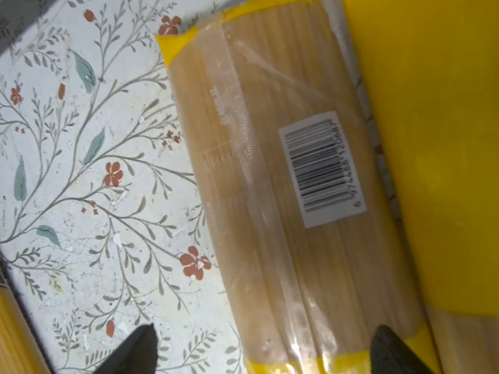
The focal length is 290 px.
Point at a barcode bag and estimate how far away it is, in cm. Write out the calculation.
Position in the image: (290, 176)
Opposite edges: (209, 231), (380, 184)
Apparent span = √((380 − 209)² + (231 − 184)²) = 177 px
Actual span ≈ 7.5 cm
Distance from the camera = focal length × actual span / apparent span = 290 × 7.5 / 177 = 12.3 cm
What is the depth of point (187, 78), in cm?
12.5
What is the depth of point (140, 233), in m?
0.175
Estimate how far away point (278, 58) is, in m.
0.112
